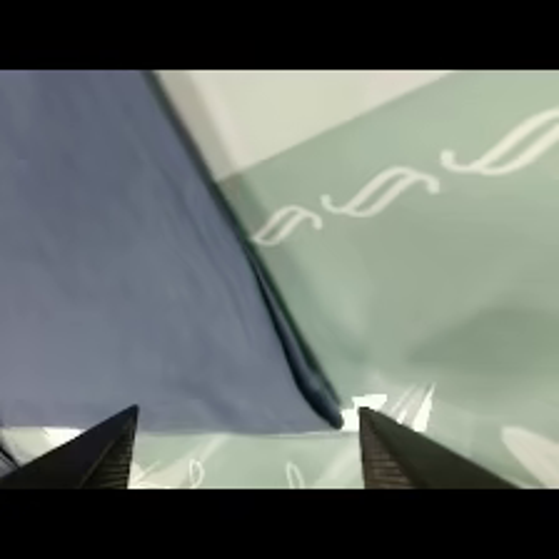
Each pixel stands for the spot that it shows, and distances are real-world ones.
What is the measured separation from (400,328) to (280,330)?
4.6 cm

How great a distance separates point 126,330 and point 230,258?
0.285 ft

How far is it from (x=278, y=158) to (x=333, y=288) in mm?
42

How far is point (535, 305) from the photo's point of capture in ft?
0.452

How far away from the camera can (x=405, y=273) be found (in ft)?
0.513

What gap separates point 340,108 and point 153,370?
15.6cm

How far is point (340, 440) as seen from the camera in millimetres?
210

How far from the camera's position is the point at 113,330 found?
26.9 centimetres

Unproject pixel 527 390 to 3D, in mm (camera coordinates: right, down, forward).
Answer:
(75, 21, 150)

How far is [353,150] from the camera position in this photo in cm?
14.9

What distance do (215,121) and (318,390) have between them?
9.7 centimetres

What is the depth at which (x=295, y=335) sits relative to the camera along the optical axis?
19.7cm

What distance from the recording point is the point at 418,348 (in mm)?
166

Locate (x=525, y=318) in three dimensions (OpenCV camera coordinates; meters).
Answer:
(0.069, 0.002, 0.141)

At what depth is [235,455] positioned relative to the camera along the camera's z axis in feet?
0.859

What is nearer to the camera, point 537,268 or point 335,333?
point 537,268

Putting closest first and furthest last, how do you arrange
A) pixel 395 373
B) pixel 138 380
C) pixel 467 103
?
1. pixel 467 103
2. pixel 395 373
3. pixel 138 380

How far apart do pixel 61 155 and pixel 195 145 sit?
75 mm

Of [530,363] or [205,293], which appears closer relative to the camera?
[530,363]

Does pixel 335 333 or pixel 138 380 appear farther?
pixel 138 380

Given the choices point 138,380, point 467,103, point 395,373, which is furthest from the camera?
point 138,380

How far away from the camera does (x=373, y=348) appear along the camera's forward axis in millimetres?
177

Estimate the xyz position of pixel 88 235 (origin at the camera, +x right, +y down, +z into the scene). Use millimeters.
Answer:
(-66, -32, 244)
